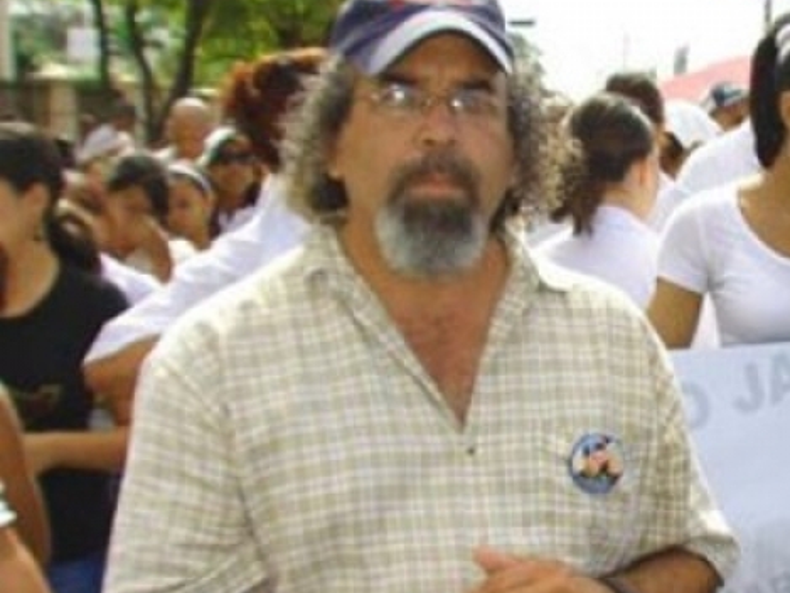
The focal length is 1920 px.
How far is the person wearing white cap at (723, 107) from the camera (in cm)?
1053.1
